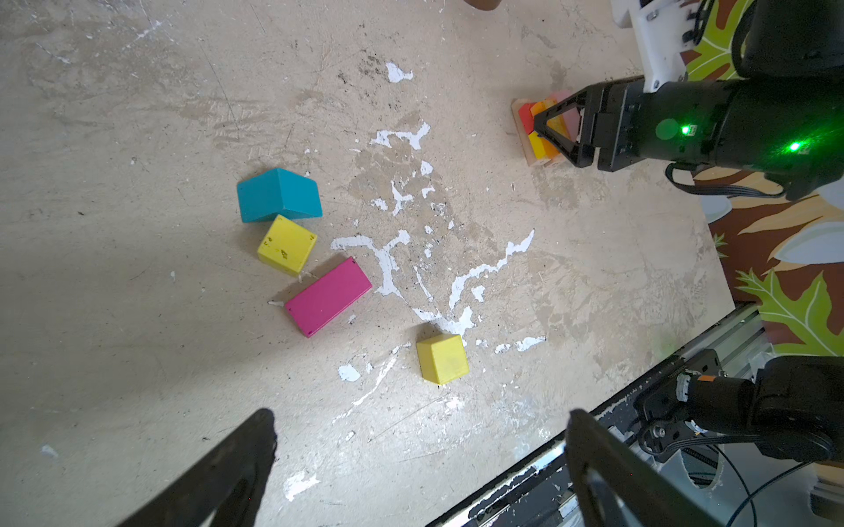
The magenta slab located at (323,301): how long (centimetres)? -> 5.9 centimetres
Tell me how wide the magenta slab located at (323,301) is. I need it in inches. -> 1.1 inches
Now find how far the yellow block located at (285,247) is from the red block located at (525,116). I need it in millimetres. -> 295 millimetres
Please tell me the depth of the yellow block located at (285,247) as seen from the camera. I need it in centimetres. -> 20.4 centimetres
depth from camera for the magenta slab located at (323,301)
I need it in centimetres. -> 22.1 centimetres
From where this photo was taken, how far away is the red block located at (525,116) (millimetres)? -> 343 millimetres
